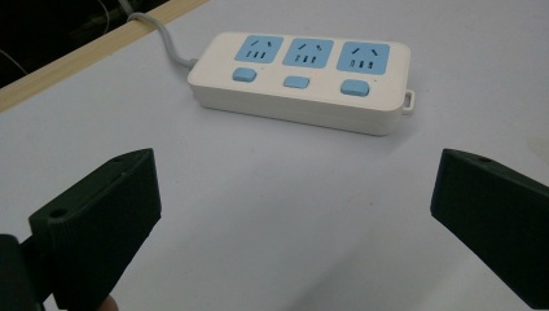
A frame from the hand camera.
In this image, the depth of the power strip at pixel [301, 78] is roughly 8 in.
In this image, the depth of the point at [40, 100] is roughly 11 in.
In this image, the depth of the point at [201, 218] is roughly 7 in.
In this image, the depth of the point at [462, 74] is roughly 9 in.
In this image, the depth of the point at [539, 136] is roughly 7 in.
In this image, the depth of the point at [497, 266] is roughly 3 in.
